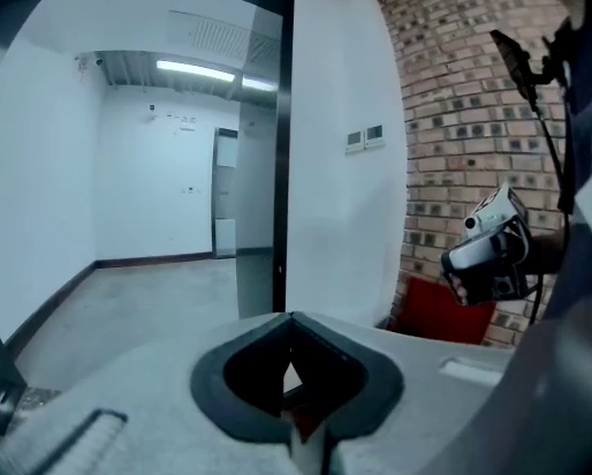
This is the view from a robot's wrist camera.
Operator: What's the as-the-crow-flies distance from the spot at pixel x=340, y=201 to the white wall at x=343, y=170? Roughly is fine.
Robot: 13 centimeters
Operator: How far are the spot at pixel x=189, y=240 and the spot at pixel x=438, y=246 from each other? Roughly is fine.
Robot: 349 centimeters
Operator: Measure how far the spot at pixel x=408, y=143 and the spot at pixel x=138, y=217 are from each other. Roughly is fine.
Robot: 366 centimeters
Operator: how far past the white wall at x=343, y=170 is the spot at pixel x=189, y=240, depth-wise
Roughly is fine.
Robot: 231 centimeters
Operator: please estimate depth for the spot at pixel x=408, y=143
Roughly is fine.
Robot: 62 centimeters
Operator: From the camera, how far is the spot at pixel x=165, y=303? Roughly is fine.
Robot: 172 centimeters
